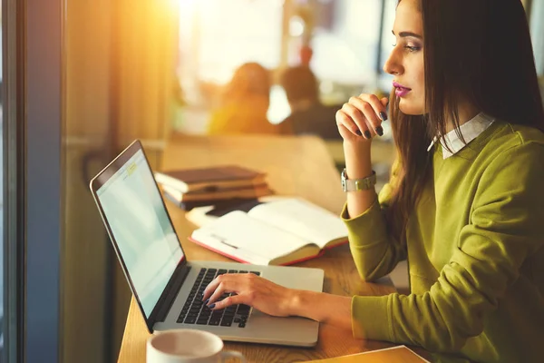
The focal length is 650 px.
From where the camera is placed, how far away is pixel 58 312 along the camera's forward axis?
148 centimetres

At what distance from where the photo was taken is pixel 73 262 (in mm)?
1646

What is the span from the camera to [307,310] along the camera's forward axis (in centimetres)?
103

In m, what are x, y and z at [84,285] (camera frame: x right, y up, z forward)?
(-0.52, -0.29, 1.81)

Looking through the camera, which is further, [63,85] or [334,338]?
[63,85]

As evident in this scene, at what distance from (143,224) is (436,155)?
571 millimetres

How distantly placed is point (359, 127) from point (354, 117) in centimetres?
2

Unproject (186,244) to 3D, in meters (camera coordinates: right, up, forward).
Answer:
(-0.19, -0.14, 1.46)

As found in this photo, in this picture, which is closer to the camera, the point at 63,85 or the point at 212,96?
the point at 63,85

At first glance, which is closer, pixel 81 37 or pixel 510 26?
pixel 510 26

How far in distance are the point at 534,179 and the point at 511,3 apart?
0.95ft

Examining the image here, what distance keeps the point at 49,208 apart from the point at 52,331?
0.29m

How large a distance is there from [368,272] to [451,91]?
411mm

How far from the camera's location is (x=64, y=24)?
1.34 meters

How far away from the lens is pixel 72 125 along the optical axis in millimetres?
1528

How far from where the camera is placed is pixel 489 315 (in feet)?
3.55

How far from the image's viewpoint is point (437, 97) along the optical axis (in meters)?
1.08

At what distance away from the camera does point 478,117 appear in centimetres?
113

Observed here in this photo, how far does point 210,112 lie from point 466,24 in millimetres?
3747

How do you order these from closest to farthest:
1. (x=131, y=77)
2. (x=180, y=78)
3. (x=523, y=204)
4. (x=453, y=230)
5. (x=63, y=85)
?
(x=523, y=204) → (x=453, y=230) → (x=63, y=85) → (x=131, y=77) → (x=180, y=78)

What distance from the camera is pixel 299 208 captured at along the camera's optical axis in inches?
65.9

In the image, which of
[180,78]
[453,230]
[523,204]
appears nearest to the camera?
[523,204]

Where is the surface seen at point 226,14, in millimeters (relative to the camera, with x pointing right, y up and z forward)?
(-329, 1201, 4703)
